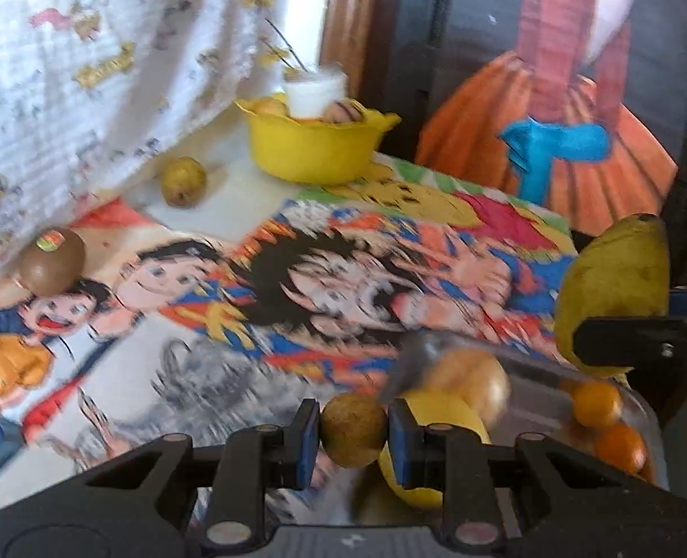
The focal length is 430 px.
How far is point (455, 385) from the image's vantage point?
8.69 inches

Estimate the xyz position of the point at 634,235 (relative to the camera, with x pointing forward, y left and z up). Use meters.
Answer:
(0.137, -0.114, 0.019)

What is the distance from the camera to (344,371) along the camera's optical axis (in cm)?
27.4

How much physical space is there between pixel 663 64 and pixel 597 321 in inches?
35.93

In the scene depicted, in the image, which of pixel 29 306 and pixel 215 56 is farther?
pixel 215 56

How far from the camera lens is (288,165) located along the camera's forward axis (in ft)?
1.724

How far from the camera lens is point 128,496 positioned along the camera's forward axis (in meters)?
0.063

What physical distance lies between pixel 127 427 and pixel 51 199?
0.656ft

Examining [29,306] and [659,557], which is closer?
[659,557]

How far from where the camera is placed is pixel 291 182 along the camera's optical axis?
1.822 ft

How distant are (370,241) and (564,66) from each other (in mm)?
643

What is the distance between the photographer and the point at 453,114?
2.715ft

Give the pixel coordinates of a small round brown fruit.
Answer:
(353, 438)

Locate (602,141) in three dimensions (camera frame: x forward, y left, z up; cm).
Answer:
(76.0, -55.8, 30.9)

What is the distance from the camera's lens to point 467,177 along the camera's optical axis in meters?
0.888

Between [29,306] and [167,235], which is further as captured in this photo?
[167,235]

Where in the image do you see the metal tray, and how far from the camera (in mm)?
(641,414), 244 mm

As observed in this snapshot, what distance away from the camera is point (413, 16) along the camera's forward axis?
74.5 centimetres

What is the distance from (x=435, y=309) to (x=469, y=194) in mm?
338
